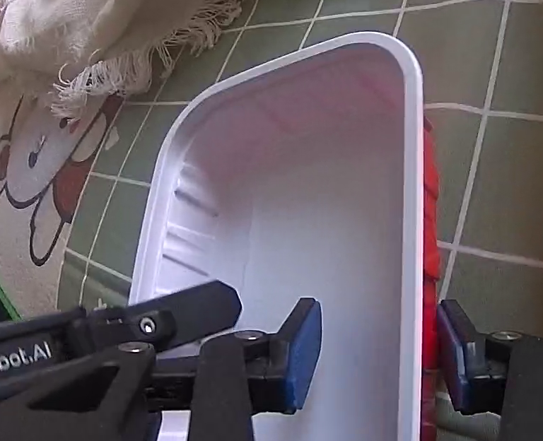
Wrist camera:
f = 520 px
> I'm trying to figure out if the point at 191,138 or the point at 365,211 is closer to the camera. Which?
Weighing the point at 191,138 against the point at 365,211 for camera distance, the nearer is the point at 365,211.
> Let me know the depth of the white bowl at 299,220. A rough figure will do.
The range from the camera to the white bowl at 299,220 is 0.17m.
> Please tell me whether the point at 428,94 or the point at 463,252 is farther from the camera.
Between the point at 428,94 and the point at 463,252, the one lying at greater depth is the point at 428,94.
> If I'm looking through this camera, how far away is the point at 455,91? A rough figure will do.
The camera sees the point at 455,91 at a depth of 0.17m.
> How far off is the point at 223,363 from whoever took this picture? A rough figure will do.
From the viewpoint of this photo, the point at 223,363 is 0.09m away.
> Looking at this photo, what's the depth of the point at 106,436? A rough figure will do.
The estimated depth of the point at 106,436 from the camera is 0.07m.
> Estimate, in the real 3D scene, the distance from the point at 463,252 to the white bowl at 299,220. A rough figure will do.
The direct distance between the point at 463,252 and the white bowl at 299,220 works out to 0.05m.
